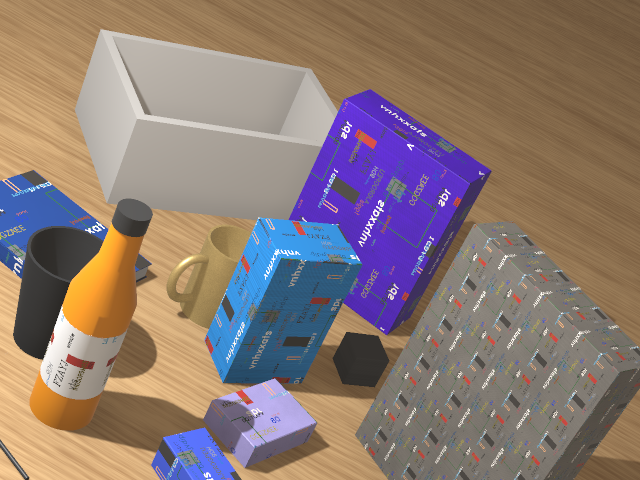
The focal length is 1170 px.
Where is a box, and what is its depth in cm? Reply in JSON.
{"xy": [281, 301], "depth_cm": 114.9}
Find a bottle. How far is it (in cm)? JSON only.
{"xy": [91, 325], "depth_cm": 99.3}
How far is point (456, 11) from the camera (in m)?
2.403
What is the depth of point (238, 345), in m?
1.171
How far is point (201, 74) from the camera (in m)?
1.530
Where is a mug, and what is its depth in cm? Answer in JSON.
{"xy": [208, 273], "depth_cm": 122.6}
